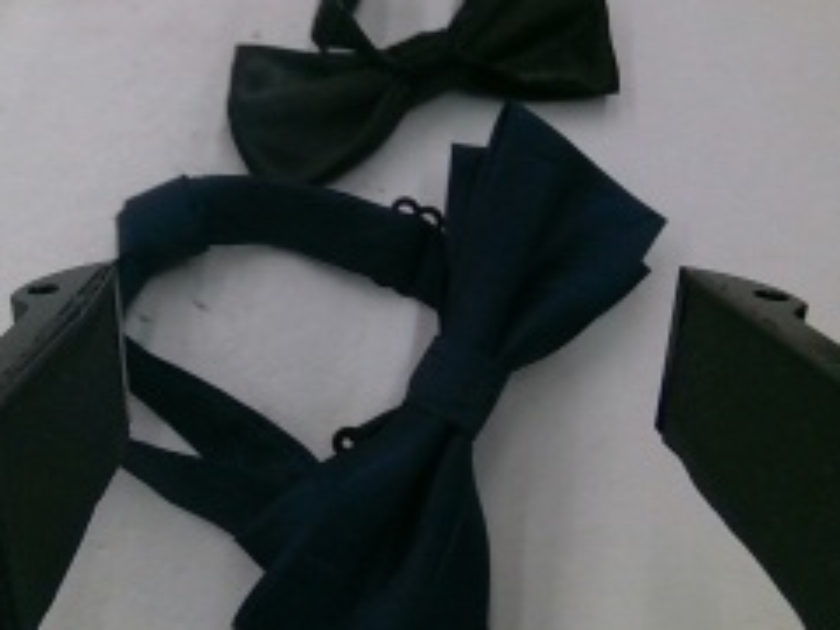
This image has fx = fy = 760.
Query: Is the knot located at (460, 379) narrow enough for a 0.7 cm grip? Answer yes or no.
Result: No
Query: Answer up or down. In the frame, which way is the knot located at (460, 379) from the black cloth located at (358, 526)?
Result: up
